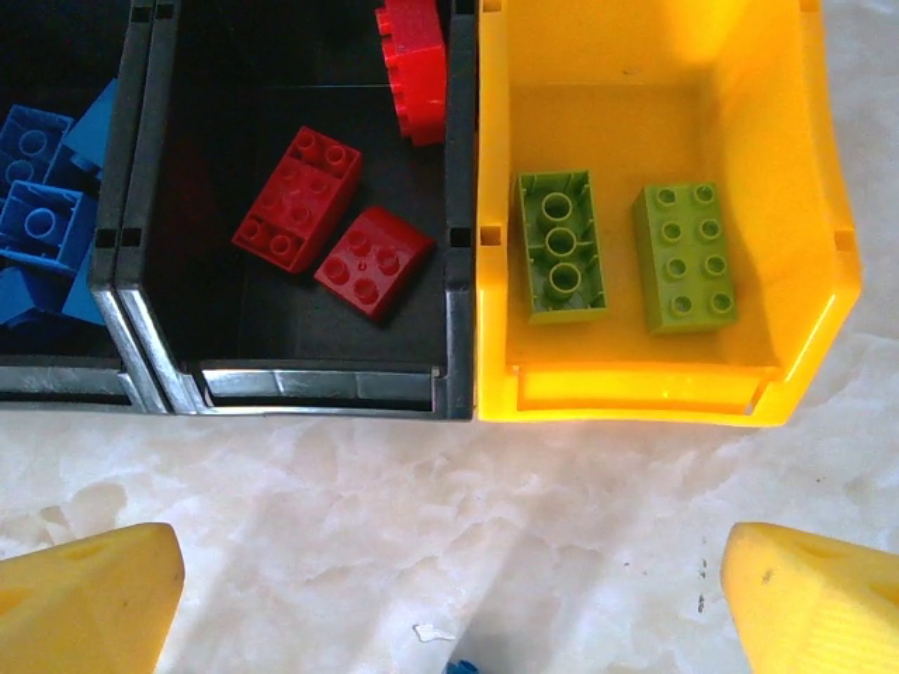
Check the distance from my fingertips to the green brick located at <556, 214>. No need to be exact.
About 19 cm straight-line.
With respect to the gripper, is the yellow bin located at <641, 91> located on the left or on the right?
Looks like right.
In the end effector's frame, what displacement reaches the blue brick located at <48, 223>? No need to be exact.
Looks like 17 cm to the left, 2 cm up and 16 cm forward.
Is the gripper going to be short of the yellow bin located at <641, 91> even after moving 30 cm in the direction it points?
no
By how much, and which way, is the black bin located at <242, 336> off to the side of the gripper? No need to be exact.
Close to 10 cm to the left.
